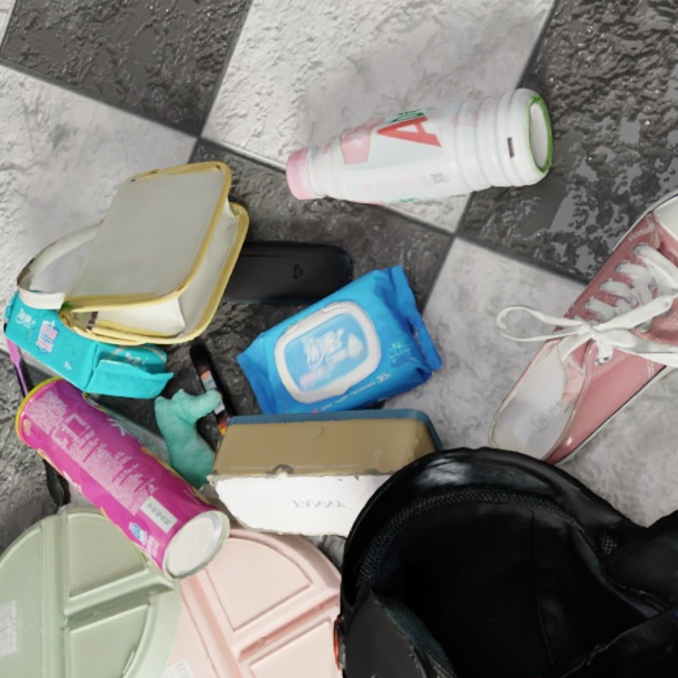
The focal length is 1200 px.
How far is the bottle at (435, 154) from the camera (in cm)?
90.0
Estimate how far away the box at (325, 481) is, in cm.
90.7
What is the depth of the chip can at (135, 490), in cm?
101.0
